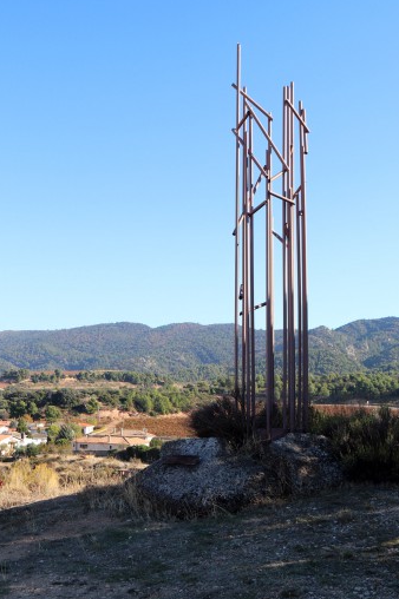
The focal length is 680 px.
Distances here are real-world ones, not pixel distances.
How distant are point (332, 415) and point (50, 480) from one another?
6.32 metres

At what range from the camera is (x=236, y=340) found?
12.8 meters

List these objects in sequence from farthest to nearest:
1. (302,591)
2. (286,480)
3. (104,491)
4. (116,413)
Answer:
(116,413) > (104,491) > (286,480) > (302,591)

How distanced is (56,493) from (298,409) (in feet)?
17.3

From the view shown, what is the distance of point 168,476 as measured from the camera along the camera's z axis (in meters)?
11.2

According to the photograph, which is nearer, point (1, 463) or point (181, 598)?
point (181, 598)

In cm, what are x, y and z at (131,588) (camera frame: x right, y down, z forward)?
(-68, 292, 711)

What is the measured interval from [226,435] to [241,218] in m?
4.12

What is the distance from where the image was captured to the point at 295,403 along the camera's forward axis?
12.8 m

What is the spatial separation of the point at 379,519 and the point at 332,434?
3798mm

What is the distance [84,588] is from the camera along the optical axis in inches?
288

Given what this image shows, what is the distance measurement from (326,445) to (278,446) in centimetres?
98

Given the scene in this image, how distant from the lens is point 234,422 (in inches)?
484

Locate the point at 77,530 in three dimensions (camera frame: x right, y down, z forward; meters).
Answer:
(-1.80, 3.41, 10.41)

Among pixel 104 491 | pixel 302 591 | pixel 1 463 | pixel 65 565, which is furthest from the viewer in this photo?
pixel 1 463

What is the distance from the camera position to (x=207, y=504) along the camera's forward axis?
10.3 metres

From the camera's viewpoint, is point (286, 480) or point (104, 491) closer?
point (286, 480)

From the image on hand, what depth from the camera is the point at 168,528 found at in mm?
9774

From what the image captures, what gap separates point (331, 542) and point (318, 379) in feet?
163

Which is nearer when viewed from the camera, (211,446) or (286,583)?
(286,583)

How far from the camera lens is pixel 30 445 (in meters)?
33.5

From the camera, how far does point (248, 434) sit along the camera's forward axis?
11941 mm

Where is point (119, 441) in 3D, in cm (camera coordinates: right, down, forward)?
(-389, 697, 3417)
